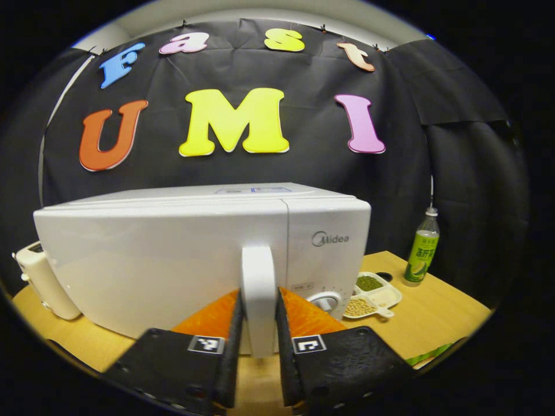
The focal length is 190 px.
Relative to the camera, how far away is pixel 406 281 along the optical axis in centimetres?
32.3

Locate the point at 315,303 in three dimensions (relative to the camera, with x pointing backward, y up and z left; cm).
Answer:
(-13.8, -9.3, -3.4)

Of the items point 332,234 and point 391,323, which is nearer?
point 332,234

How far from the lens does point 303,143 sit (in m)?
0.557

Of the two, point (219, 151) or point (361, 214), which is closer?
point (361, 214)

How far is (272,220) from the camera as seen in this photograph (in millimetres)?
119

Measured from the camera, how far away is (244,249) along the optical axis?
0.118m

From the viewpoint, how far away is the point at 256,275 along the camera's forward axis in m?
0.104

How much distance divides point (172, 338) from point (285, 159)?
0.554 m

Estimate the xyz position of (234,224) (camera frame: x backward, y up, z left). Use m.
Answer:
(-0.115, -0.012, 0.027)

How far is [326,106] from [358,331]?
713mm

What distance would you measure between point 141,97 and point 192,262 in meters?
0.694

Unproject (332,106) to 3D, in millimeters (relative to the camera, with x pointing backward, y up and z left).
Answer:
(-566, 422, -212)

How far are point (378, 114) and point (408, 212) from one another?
0.467m

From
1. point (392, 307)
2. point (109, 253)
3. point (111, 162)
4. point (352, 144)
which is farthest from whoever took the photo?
point (352, 144)

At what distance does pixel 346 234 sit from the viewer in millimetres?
133

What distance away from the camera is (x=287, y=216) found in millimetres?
121

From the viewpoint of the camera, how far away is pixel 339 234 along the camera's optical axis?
131mm

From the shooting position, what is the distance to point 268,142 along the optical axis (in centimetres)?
53.2

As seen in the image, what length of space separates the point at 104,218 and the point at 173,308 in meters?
0.104

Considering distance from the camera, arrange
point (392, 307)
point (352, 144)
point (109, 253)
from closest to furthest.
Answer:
point (109, 253), point (392, 307), point (352, 144)

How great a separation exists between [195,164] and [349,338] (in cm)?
54.3

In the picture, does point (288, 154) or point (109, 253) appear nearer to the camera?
point (109, 253)
